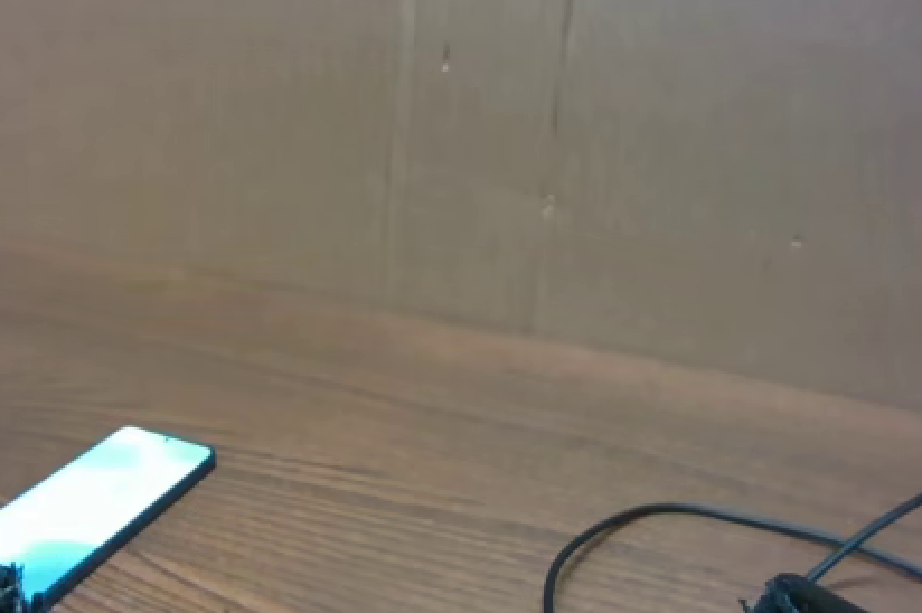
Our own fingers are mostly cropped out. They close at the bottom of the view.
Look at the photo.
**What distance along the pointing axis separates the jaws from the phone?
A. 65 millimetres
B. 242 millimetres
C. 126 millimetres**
B

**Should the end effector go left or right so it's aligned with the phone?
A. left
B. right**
A

